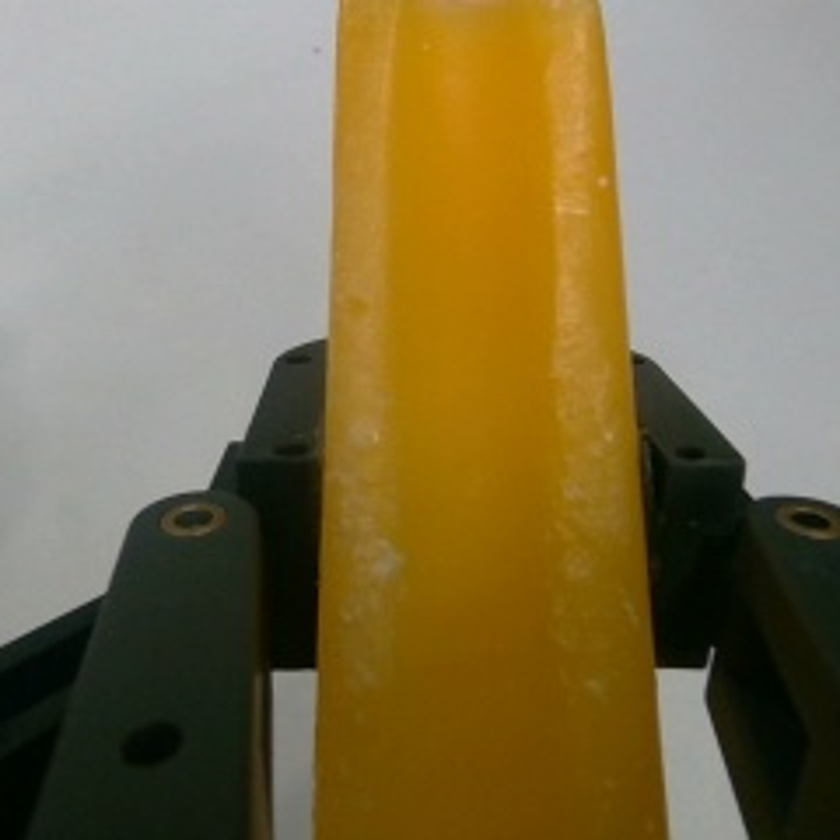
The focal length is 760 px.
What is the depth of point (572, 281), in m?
0.081
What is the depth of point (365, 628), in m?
0.072
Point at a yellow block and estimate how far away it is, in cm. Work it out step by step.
Location: (484, 656)
Edge pixels: (327, 420), (631, 420)
Span in pixels = 631 - 327 = 304 px
Physical span ≈ 3.1 cm
Distance from the camera = focal length * physical span / span in pixels = 760 * 3.1 / 304 = 7.8 cm
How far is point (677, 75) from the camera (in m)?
0.301
